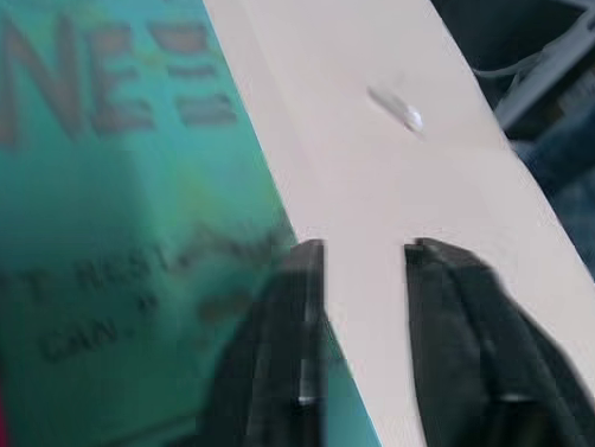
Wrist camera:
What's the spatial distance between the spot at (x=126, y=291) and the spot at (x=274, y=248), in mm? My estimate is 35 mm.
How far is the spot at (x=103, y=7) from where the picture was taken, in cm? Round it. It's 13 cm away.
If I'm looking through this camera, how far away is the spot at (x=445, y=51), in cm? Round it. Approximately 29 cm.
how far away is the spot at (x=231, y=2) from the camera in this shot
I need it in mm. 235 mm.
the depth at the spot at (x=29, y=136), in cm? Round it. Depth: 11 cm.
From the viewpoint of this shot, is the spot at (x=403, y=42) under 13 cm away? No
